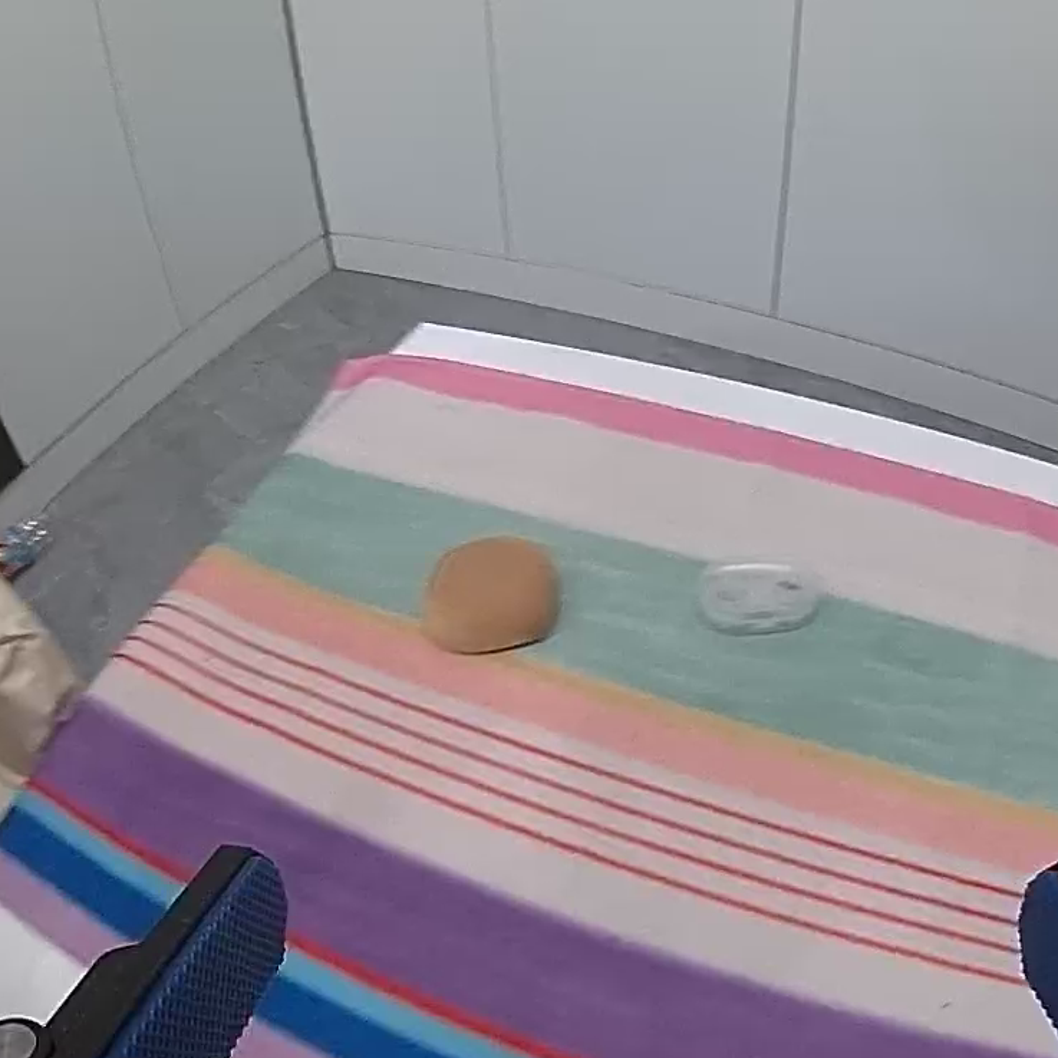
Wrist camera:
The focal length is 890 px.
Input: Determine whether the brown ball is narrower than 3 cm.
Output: no
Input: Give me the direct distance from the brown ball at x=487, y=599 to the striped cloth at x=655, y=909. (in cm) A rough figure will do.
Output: 16 cm
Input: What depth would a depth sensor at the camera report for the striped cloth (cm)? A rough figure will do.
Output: 32 cm
